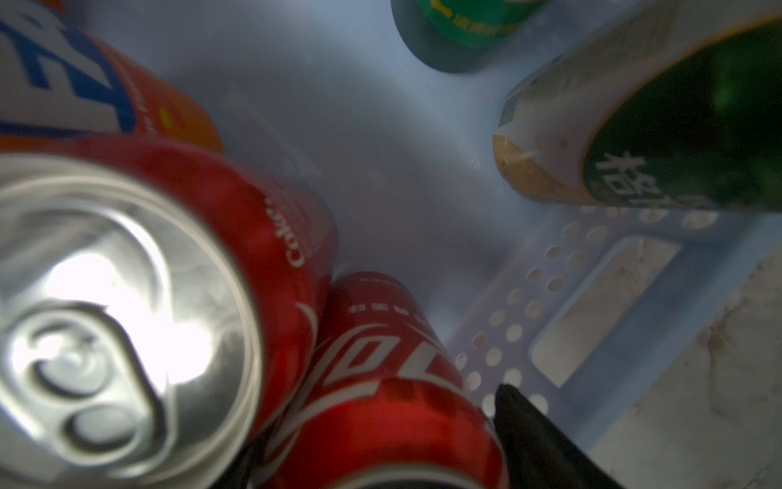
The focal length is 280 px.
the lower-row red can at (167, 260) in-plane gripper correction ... 3.7 cm to the left, then 6.5 cm up.
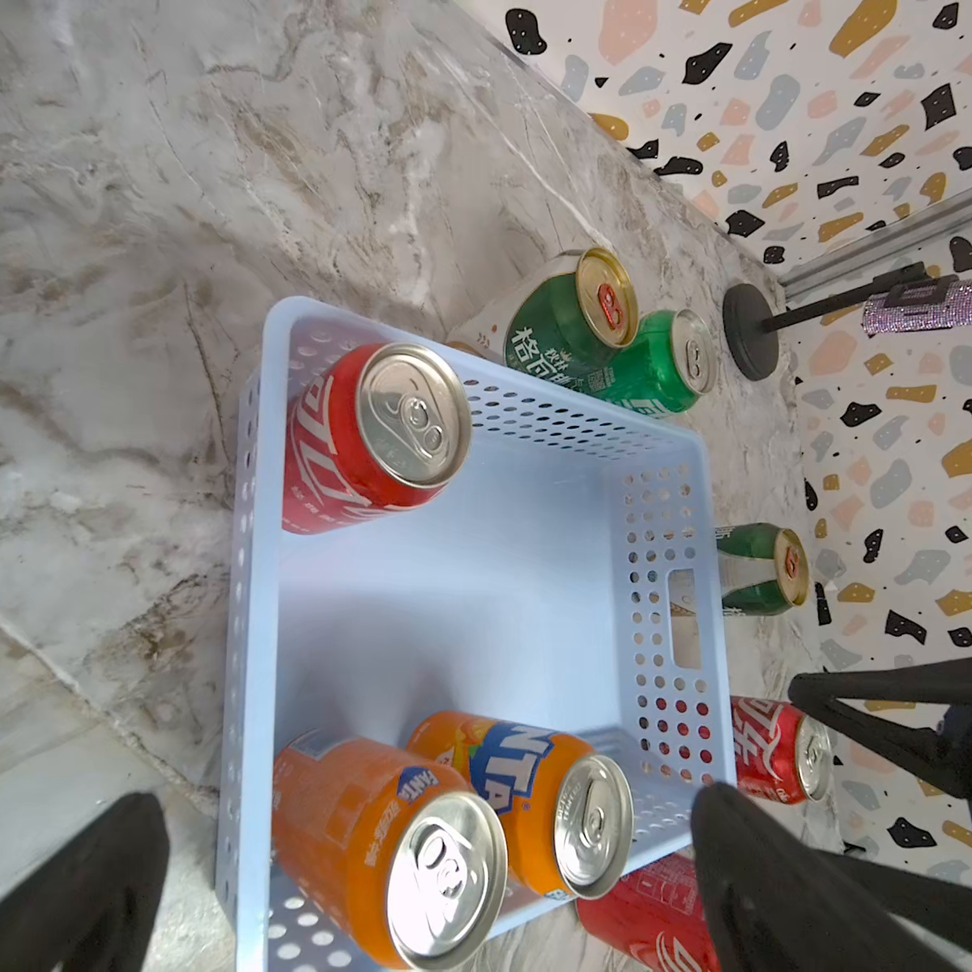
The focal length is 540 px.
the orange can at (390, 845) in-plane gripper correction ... 1.2 cm to the left, then 9.2 cm down.
